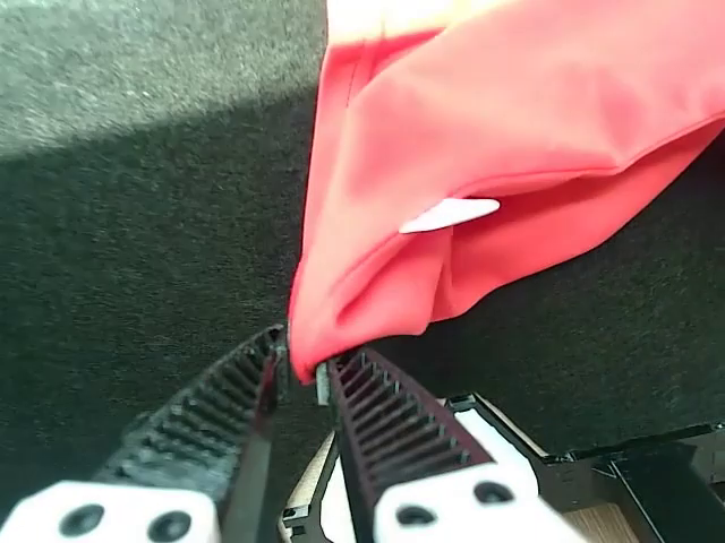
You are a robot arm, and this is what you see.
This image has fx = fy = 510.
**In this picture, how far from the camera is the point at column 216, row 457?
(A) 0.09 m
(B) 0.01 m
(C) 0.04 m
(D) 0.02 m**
A

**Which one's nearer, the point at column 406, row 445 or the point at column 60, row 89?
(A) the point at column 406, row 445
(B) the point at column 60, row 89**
A

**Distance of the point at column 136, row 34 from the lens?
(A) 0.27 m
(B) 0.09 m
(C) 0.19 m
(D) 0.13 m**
C

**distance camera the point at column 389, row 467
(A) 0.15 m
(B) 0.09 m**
B

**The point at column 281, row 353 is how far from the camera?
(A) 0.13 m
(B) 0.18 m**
A

